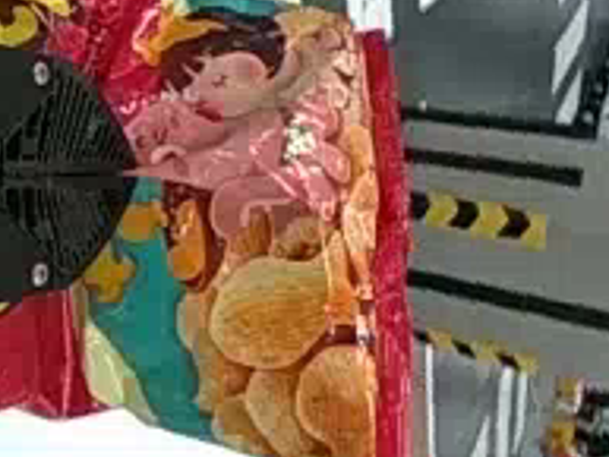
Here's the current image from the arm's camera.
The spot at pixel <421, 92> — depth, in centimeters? About 334.1 centimeters
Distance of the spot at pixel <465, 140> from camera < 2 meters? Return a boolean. False
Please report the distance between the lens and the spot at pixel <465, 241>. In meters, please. About 2.624 meters
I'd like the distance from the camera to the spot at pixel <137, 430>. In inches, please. About 25.5 inches
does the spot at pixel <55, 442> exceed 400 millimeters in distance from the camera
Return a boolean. True
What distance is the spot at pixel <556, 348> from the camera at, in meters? About 2.644 meters
